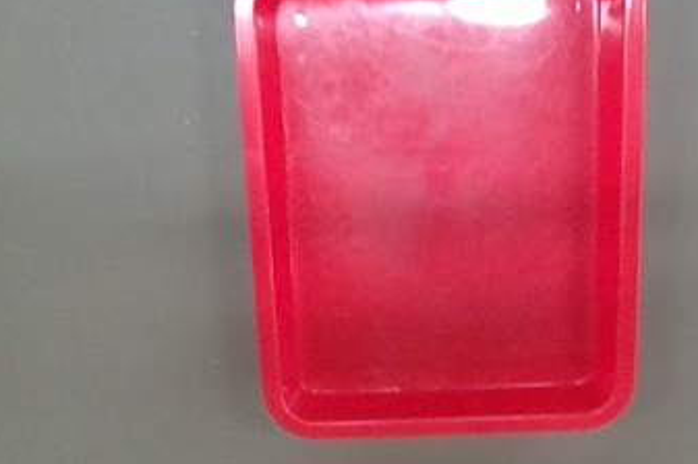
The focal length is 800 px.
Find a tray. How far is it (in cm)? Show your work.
Pixel: (259, 201)
Endpoints: (247, 198), (642, 183)
Size in the image = √((642 - 247)² + (198 - 183)²) = 395 px
Physical size ≈ 26.7 cm
Depth = focal length · physical size / size in the image = 800 · 26.7 / 395 = 54.1 cm
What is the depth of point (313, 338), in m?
0.589
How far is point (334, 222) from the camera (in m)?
0.571
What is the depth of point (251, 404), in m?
0.603
